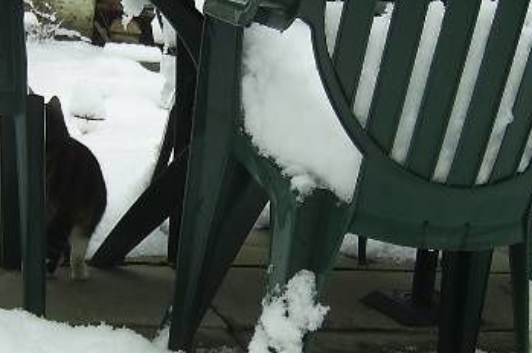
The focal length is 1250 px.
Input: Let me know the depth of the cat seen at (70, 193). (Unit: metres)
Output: Looks like 2.817 m.
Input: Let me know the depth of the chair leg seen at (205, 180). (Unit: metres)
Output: Looks like 2.203 m.
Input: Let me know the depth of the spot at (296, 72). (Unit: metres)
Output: Looks like 1.941 m.
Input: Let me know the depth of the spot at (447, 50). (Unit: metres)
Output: Looks like 1.887 m.
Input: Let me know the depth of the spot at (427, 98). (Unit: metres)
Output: Looks like 1.908 m.
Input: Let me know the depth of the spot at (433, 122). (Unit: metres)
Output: Looks like 1.919 m.
